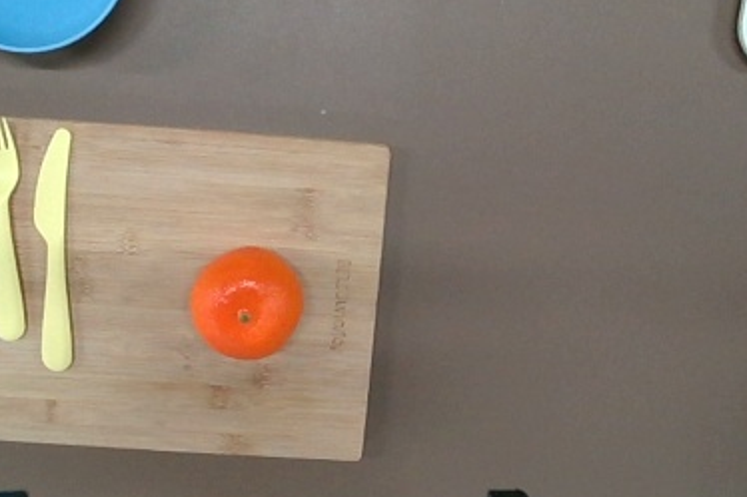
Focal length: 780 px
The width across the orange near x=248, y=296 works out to 7 cm.
